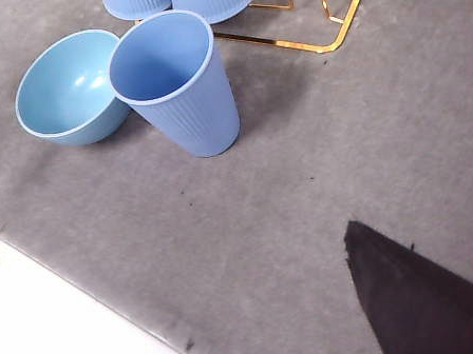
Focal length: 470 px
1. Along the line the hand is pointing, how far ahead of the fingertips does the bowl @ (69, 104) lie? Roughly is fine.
36 centimeters
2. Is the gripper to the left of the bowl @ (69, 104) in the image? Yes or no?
no
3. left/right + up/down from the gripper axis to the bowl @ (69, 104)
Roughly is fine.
left 10 centimeters, then down 8 centimeters
